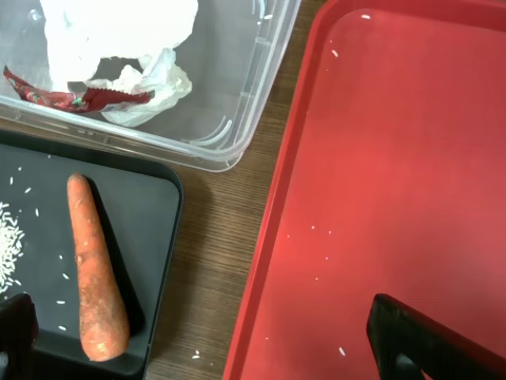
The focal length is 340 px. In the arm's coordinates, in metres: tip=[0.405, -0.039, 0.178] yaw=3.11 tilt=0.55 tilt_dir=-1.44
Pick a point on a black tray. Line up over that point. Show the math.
Black tray: pixel (137, 185)
Going straight down, the gripper lands at: (226, 251)
Offset right in the picture ~ -0.075 m
Offset up in the picture ~ 0.054 m
Picture right, in the arm's axes = (cos(yaw), sin(yaw)) = (cos(3.11), sin(3.11)) = (-1.000, 0.032)
Picture up, in the arm's axes = (-sin(yaw), cos(yaw)) = (-0.032, -1.000)
Move = offset right * picture right + offset up * picture up = -0.075 * (-1.000, 0.032) + 0.054 * (-0.032, -1.000) = (0.073, -0.056) m
Goal = tip + move = (0.405, -0.039) + (0.073, -0.056) = (0.478, -0.095) m
Length of the move = sqrt(0.073**2 + (-0.056)**2) = 0.092 m
Already lined up (within 0.02 m)? 0.092 >= 0.02, so no
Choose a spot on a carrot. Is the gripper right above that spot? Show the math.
Carrot: pixel (104, 325)
Going straight down, the gripper lands at: (226, 251)
Offset right in the picture ~ -0.086 m
Offset up in the picture ~ -0.053 m
Picture right, in the arm's axes = (cos(yaw), sin(yaw)) = (cos(3.11), sin(3.11)) = (-1.000, 0.032)
Picture up, in the arm's axes = (-sin(yaw), cos(yaw)) = (-0.032, -1.000)
Move = offset right * picture right + offset up * picture up = -0.086 * (-1.000, 0.032) + (-0.053) * (-0.032, -1.000) = (0.088, 0.050) m
Goal = tip + move = (0.405, -0.039) + (0.088, 0.050) = (0.493, 0.011) m
Length of the move = sqrt(0.088**2 + 0.050**2) = 0.101 m
Lined up (within 0.02 m)? 0.101 >= 0.02, so no
